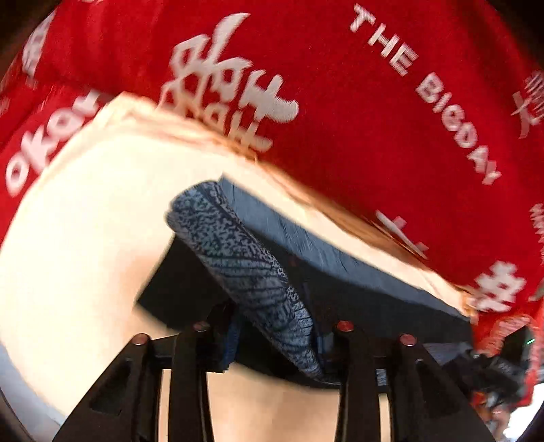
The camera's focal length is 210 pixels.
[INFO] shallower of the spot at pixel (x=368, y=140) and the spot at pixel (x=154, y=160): the spot at pixel (x=368, y=140)
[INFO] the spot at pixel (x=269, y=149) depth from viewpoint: 27.1 centimetres
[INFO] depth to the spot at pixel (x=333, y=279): 26.7 centimetres
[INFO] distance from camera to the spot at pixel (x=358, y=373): 5.5 centimetres
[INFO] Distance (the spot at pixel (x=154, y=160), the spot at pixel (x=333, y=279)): 29.4 centimetres
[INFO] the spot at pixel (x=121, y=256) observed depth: 19.1 centimetres
